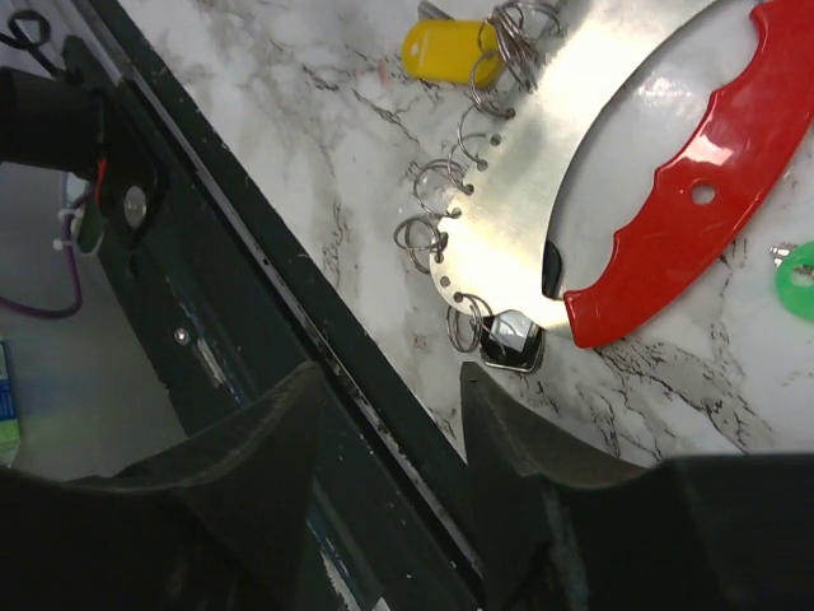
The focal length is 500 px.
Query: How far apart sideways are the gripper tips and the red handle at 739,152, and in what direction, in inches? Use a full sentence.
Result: The arm's lateral step to align the jaws with the red handle at 739,152 is 3.9 inches right.
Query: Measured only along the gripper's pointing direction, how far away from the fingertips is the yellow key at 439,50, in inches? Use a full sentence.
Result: Moving straight along its axis, the tool tip reaches the level of the yellow key at 439,50 after 4.8 inches.
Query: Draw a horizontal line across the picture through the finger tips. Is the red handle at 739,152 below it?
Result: No.
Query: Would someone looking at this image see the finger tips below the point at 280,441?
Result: No.
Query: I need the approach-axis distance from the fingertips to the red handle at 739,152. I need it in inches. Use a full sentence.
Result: The forward distance from the fingertips along the tool axis to the red handle at 739,152 is 1.6 inches.
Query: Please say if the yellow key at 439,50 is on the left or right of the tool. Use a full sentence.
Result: Relative to the gripper, the yellow key at 439,50 is on the right.
